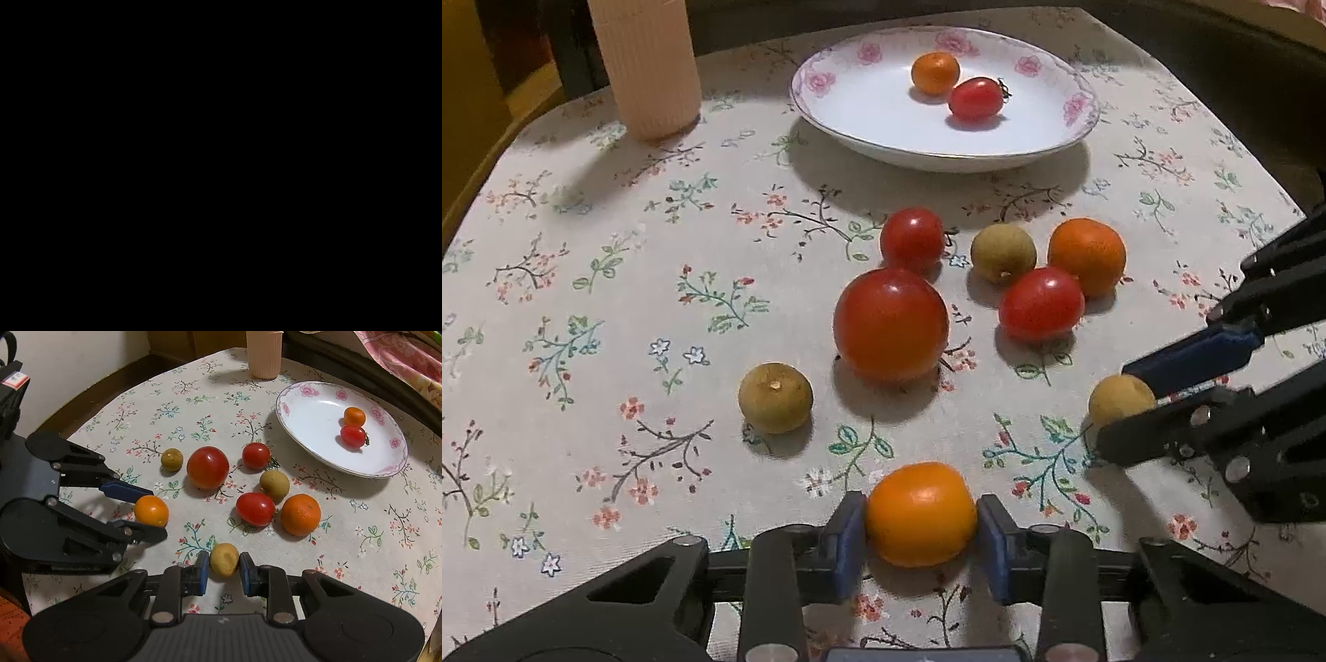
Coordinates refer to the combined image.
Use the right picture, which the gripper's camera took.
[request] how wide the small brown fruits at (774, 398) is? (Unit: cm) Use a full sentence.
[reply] The physical width of the small brown fruits at (774, 398) comes out to 2.6cm.
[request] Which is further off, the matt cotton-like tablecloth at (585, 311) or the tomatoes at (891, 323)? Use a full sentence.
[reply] Of the pair the matt cotton-like tablecloth at (585, 311) and the tomatoes at (891, 323), the one farther out is the matt cotton-like tablecloth.
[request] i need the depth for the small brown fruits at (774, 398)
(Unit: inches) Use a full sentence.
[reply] The small brown fruits at (774, 398) has a depth from the camera of 6.6in.
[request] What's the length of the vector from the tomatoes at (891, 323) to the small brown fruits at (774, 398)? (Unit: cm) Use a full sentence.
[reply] The real-world distance between the tomatoes at (891, 323) and the small brown fruits at (774, 398) is approximately 4.6cm.
